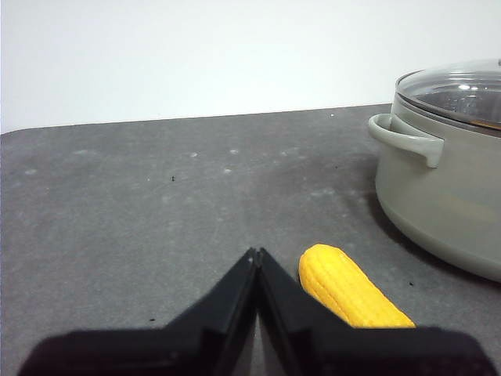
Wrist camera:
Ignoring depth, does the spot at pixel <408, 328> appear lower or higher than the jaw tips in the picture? Lower
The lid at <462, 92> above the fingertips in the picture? Yes
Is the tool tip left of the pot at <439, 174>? Yes
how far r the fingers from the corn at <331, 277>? 14.7 cm
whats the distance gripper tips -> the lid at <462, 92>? 38.0 cm
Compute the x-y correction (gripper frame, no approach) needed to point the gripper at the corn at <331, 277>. Right by 5.6 cm, then down by 8.2 cm
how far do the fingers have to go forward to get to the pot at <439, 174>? 15.7 cm
